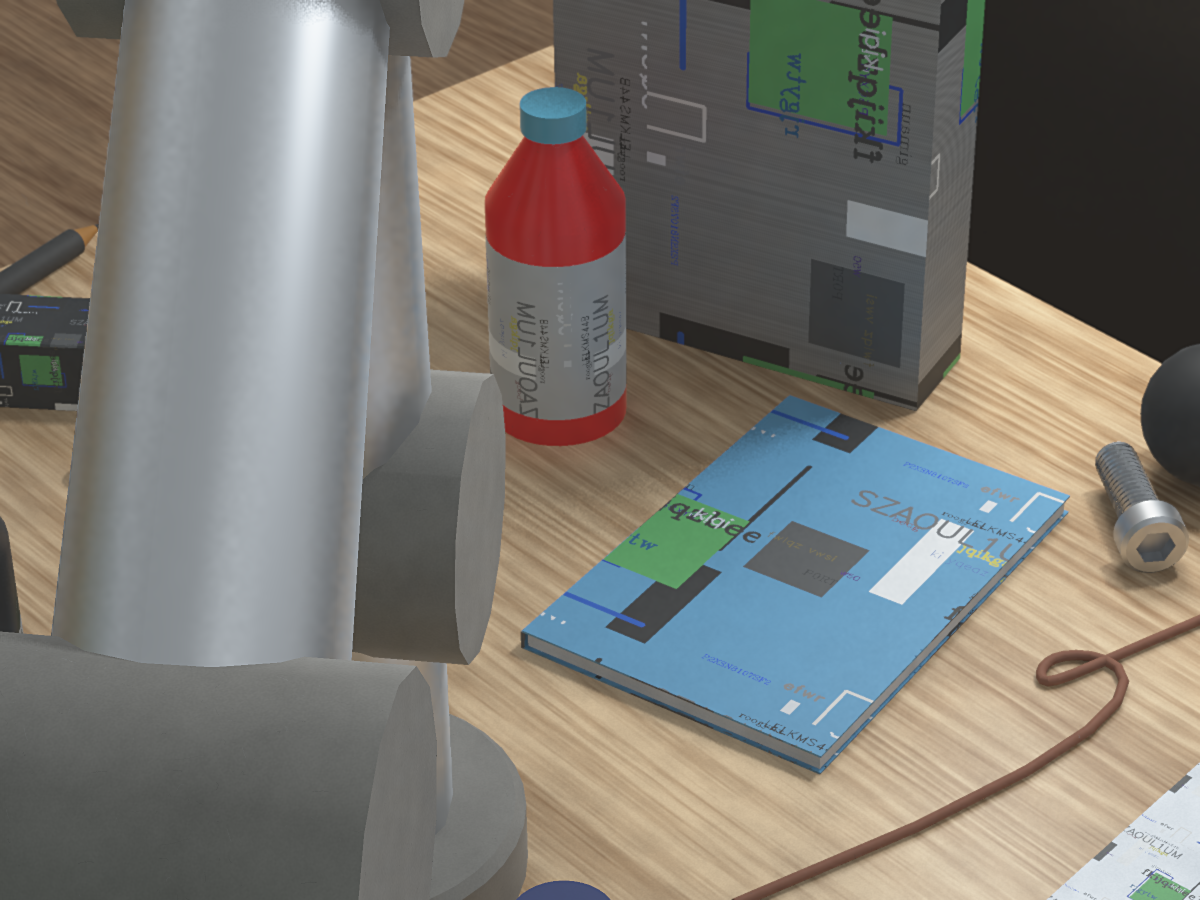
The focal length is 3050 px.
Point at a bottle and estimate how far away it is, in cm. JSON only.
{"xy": [557, 279], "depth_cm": 138.8}
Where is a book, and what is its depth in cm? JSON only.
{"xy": [798, 581], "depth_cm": 133.5}
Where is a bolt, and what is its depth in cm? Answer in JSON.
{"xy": [1140, 512], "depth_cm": 134.2}
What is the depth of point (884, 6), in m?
1.354
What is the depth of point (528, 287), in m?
1.394
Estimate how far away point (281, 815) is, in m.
0.731
